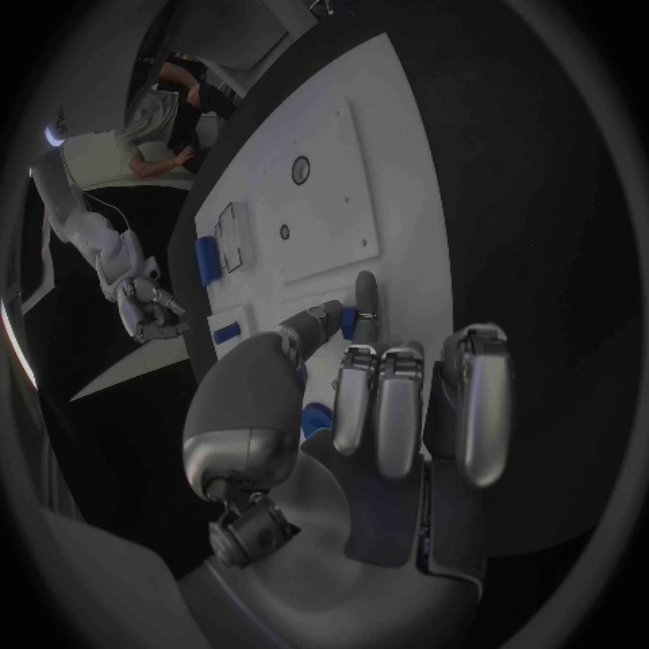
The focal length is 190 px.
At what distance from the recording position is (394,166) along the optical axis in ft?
0.366

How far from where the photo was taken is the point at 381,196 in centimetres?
12.3

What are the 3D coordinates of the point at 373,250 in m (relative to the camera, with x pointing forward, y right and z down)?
(0.130, 0.033, -0.044)

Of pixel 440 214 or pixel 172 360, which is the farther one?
pixel 172 360

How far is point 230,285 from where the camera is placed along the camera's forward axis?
0.260 m

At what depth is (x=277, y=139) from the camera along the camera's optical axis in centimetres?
15.3

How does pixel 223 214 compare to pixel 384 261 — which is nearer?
pixel 384 261

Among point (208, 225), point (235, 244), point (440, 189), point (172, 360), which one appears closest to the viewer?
point (440, 189)

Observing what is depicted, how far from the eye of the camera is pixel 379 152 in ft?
0.373

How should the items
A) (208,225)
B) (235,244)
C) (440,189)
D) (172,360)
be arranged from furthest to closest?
(172,360) > (208,225) > (235,244) > (440,189)

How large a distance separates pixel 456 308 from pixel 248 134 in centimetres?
28.7

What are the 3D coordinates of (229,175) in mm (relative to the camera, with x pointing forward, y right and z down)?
(208, -142, -172)

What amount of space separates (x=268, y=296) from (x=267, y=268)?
2.8 cm

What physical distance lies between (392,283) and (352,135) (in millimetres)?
98

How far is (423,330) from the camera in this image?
0.431 feet

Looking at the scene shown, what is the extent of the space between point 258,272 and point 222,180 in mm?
144

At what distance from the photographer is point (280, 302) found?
206 millimetres

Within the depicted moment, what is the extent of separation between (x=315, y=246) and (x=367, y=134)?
8.8 cm

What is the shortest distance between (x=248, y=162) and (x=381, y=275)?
19.8 cm

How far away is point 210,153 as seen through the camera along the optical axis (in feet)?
0.772

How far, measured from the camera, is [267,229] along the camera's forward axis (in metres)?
0.191

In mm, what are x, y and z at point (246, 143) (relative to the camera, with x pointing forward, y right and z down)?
(178, -105, -185)

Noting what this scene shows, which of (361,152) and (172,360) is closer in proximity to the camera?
(361,152)
